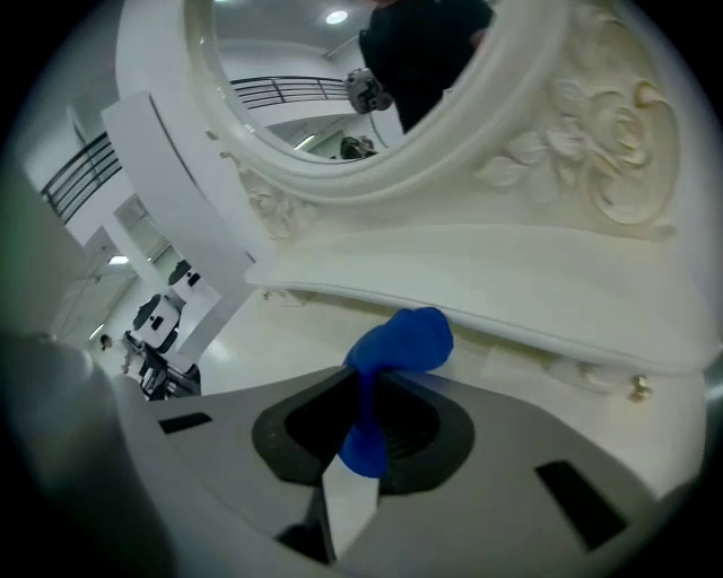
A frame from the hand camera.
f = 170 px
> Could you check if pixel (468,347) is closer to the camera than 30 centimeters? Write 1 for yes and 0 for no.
1
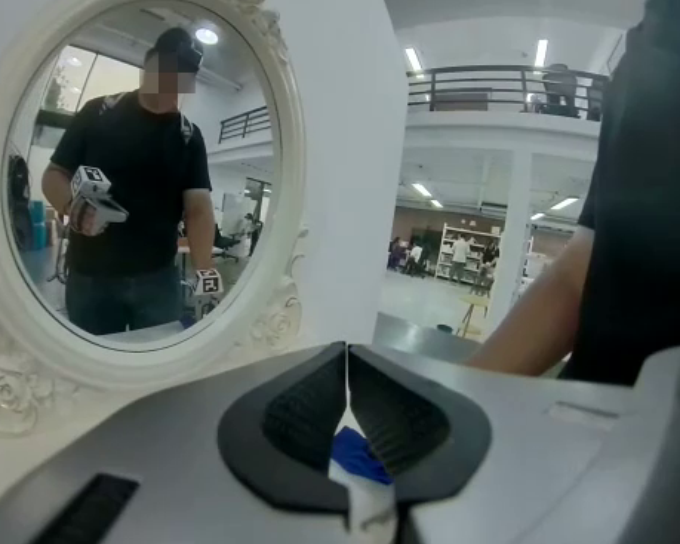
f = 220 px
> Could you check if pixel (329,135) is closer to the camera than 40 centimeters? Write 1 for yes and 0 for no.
0
